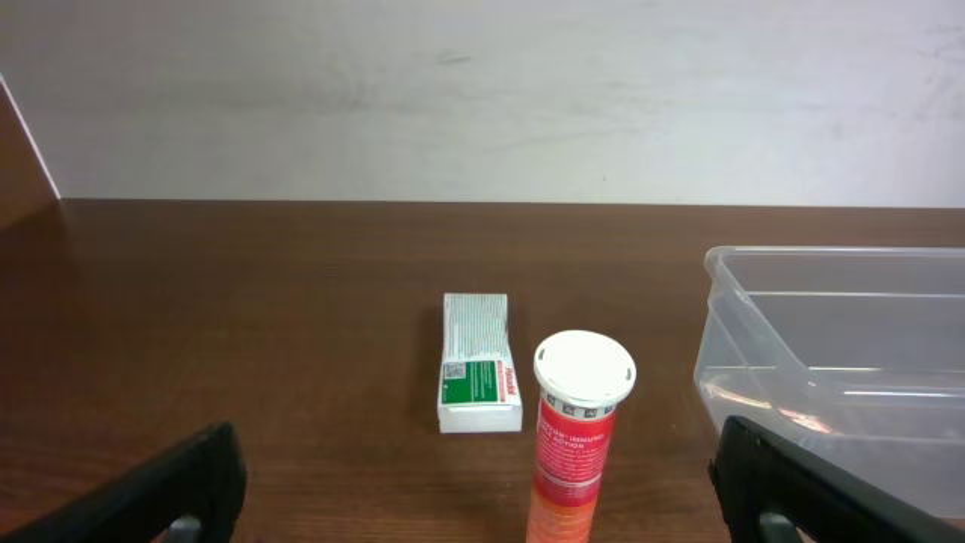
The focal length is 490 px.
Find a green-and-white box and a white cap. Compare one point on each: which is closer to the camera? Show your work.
Green-and-white box: at (480, 401), depth ≈ 29.5 cm
White cap: at (584, 367), depth ≈ 16.2 cm
Comparison: 16.2 < 29.5
Closer to the camera: white cap
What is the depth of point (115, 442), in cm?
30.0
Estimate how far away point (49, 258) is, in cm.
49.4
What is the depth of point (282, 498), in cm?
26.9
